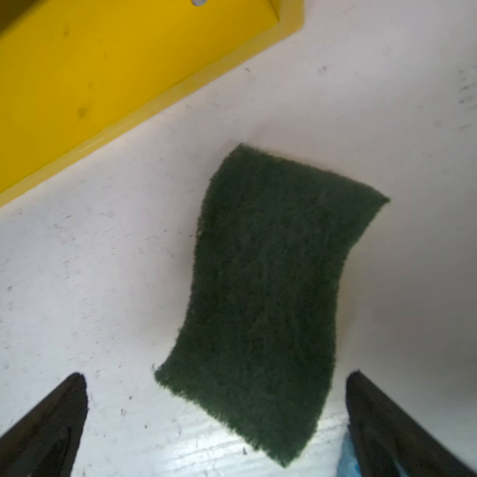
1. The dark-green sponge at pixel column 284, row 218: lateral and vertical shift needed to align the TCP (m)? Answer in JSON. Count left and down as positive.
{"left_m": -0.029, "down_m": -0.040}
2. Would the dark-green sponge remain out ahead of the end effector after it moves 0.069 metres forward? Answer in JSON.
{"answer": false}
